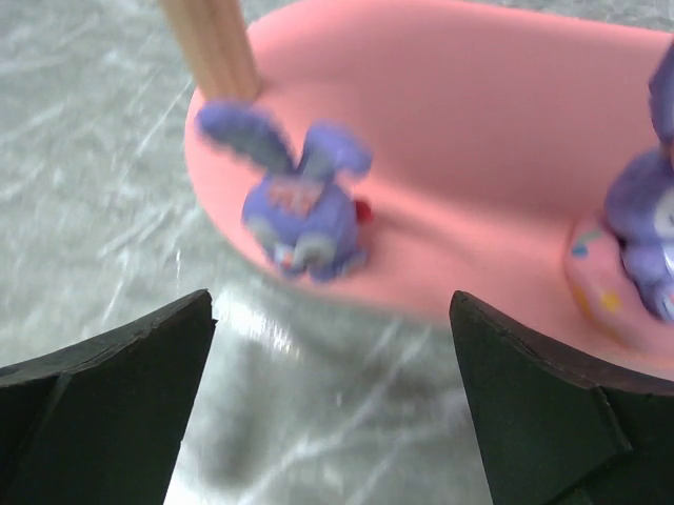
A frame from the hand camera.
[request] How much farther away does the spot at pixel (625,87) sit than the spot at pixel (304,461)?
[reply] Approx. 34 millimetres.
